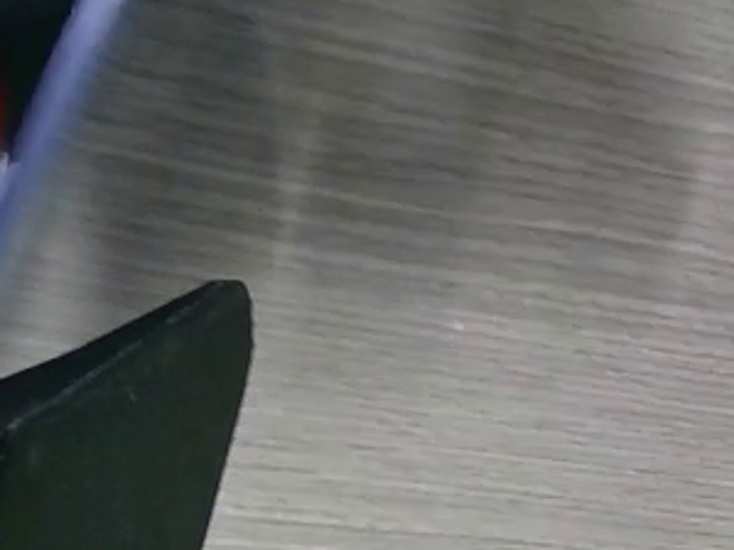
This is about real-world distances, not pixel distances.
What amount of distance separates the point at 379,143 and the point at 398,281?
2.6cm

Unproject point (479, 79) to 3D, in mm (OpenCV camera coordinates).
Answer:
(20, -34, 166)

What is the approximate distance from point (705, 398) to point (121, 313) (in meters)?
0.114

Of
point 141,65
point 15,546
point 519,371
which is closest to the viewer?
point 15,546

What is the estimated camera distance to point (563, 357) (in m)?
0.187

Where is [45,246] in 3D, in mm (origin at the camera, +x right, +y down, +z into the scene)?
(-53, -5, 173)

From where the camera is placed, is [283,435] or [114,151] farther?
[283,435]

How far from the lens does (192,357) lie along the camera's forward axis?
0.134 m

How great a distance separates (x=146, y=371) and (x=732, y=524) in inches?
5.62

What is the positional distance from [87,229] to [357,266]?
4.6 cm

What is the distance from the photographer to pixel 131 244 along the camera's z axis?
6.83 inches

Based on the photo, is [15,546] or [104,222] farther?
[104,222]

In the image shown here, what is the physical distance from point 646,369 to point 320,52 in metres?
0.089

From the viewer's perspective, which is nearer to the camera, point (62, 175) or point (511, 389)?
point (62, 175)

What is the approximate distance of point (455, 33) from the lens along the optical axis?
162 mm

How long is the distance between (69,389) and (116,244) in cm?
7.1

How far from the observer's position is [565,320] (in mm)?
184

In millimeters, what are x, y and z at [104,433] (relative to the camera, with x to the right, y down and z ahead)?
(-27, 16, 110)

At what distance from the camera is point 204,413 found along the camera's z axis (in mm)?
140

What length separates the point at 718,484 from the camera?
0.201 meters

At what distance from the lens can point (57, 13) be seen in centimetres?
14.5

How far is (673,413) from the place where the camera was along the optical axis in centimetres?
19.4

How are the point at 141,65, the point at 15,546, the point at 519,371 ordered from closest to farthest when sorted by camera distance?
the point at 15,546 → the point at 141,65 → the point at 519,371
